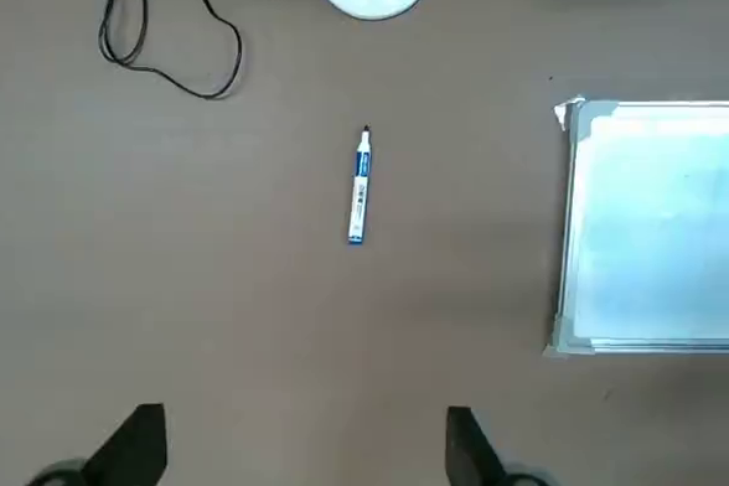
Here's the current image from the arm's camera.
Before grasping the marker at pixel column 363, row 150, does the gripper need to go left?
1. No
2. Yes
1. No
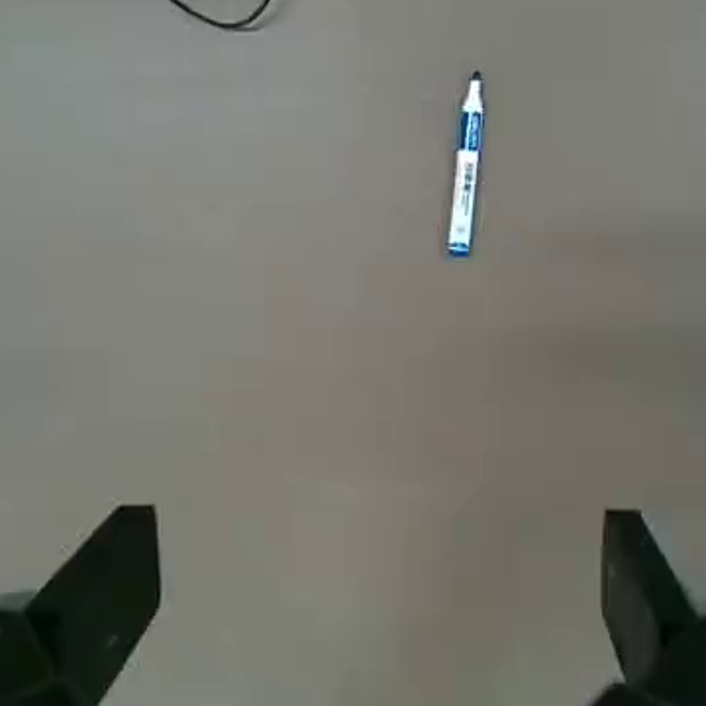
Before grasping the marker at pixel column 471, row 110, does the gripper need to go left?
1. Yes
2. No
2. No
